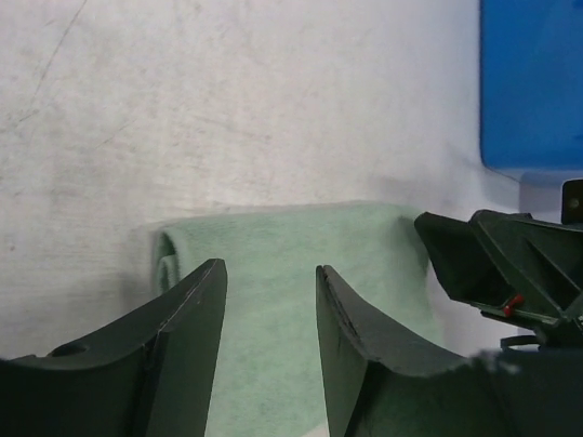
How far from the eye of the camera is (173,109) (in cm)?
20.9

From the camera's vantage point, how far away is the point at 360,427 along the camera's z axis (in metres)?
0.065

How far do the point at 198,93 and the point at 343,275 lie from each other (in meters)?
0.157

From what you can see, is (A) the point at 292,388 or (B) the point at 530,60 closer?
(A) the point at 292,388

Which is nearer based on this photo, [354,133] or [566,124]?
[354,133]

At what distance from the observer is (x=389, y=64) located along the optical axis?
1.226ft

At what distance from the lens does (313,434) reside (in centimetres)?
28.4

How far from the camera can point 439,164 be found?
1.470 feet

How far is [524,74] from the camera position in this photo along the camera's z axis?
500mm

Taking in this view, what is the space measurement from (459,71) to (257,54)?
33.0 centimetres

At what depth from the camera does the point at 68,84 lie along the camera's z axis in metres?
0.172

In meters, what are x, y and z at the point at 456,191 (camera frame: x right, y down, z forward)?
(0.187, -0.030, 0.483)

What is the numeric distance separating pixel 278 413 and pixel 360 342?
0.201 meters

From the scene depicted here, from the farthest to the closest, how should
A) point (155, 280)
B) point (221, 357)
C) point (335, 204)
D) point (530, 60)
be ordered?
point (530, 60)
point (335, 204)
point (221, 357)
point (155, 280)

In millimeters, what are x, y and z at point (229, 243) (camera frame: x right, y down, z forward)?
(-33, 14, 229)

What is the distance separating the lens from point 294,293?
265 millimetres

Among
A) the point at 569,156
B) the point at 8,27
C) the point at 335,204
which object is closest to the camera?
the point at 8,27

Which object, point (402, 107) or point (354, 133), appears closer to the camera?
point (354, 133)

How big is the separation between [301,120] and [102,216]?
0.487 feet

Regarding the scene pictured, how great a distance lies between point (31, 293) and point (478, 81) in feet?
1.807

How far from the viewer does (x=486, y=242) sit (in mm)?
273

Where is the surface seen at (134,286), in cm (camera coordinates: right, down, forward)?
(-7.1, 3.1, 19.2)

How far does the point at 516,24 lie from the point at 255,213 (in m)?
0.454
